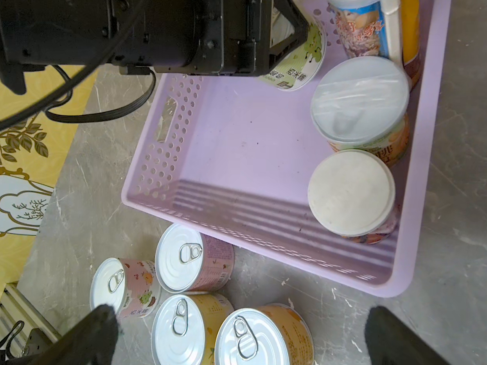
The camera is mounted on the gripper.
From fingertips to the small white-lidded can at (195,260), what's the distance (inches)? Answer in a sentence.
The distance separating the small white-lidded can at (195,260) from the fingertips is 8.2 inches.
